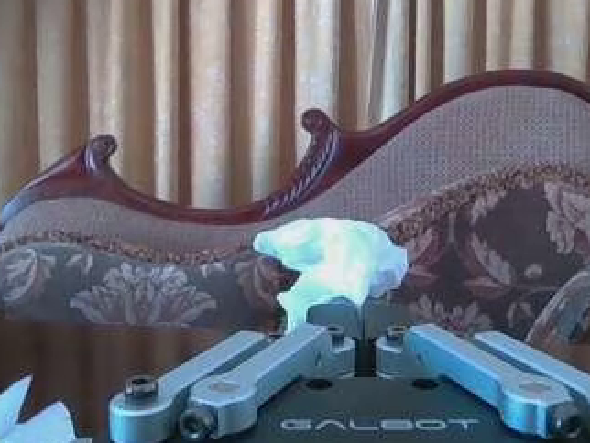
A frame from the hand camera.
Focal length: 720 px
Find the depth of the spot at (26, 19).
About 241 centimetres.

Find the depth of the spot at (173, 123).
About 240 centimetres.

Find the depth of the spot at (125, 55).
About 237 centimetres.

Find the depth of the spot at (510, 116).
About 172 centimetres.

Find the depth of the spot at (493, 321).
About 150 centimetres.

